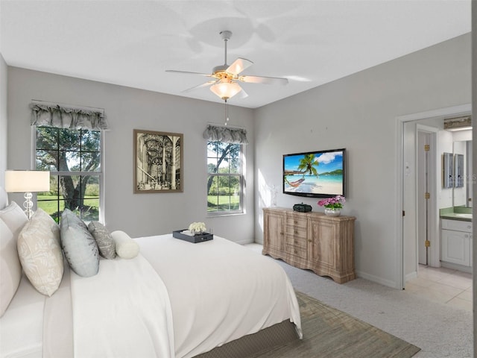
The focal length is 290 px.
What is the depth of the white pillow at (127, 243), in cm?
225.2
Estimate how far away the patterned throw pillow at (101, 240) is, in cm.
225.4
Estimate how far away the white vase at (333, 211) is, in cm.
389.6
